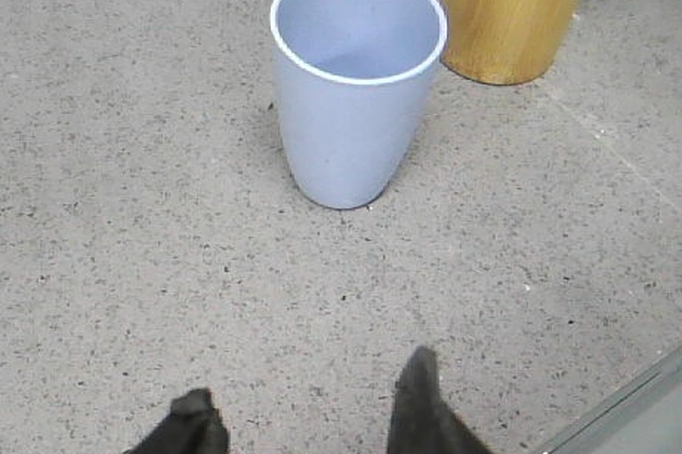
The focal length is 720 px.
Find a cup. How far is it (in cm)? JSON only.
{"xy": [360, 30], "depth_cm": 36.3}
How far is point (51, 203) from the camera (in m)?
0.389
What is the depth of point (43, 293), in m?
0.360
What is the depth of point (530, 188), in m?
0.412
